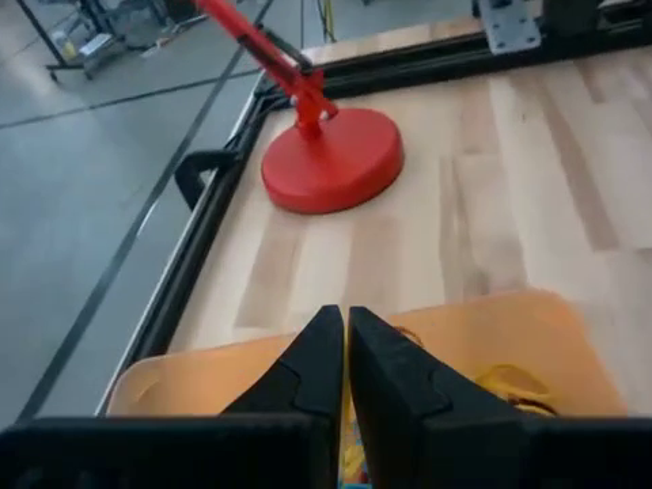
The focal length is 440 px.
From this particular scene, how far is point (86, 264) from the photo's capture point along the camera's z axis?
6.060 ft

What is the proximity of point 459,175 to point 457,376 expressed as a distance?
356 millimetres

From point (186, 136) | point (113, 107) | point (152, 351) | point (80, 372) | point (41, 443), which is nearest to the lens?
point (41, 443)

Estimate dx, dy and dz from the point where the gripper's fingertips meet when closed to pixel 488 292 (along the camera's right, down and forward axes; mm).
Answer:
(107, 13, 199)

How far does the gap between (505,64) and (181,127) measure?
2306 millimetres

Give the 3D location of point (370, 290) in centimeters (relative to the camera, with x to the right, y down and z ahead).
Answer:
(3.3, 3.5, 33.7)

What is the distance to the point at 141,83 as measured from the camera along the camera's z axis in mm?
3125

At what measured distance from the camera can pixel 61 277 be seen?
5.977 feet

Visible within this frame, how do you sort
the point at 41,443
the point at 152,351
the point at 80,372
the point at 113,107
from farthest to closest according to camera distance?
the point at 113,107, the point at 80,372, the point at 152,351, the point at 41,443

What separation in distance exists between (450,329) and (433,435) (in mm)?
197

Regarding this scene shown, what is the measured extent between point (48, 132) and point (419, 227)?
11.038ft

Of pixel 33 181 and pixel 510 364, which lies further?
pixel 33 181

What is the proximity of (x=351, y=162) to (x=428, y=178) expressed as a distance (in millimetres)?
73

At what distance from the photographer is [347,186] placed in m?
0.396

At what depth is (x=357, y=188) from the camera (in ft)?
1.309

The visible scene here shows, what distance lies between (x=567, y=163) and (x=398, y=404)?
378 mm

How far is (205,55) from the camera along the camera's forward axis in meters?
3.184

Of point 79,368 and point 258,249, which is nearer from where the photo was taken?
point 258,249

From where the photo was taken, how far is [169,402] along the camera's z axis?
0.279 meters

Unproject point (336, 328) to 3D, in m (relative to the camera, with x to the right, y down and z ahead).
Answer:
(0.002, 0.017, 0.091)

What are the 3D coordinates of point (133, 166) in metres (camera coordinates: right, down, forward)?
(-1.041, -0.422, 2.330)

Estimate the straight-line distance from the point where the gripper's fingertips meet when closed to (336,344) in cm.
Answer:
2.7

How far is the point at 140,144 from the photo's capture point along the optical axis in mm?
2468

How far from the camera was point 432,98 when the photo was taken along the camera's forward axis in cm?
50.2

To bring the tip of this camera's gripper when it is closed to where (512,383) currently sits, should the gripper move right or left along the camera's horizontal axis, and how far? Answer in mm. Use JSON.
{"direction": "right", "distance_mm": 103}

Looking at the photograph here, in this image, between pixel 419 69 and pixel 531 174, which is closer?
pixel 531 174

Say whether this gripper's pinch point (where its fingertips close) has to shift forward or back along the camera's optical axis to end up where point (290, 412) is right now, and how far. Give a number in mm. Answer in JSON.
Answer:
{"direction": "back", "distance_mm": 52}
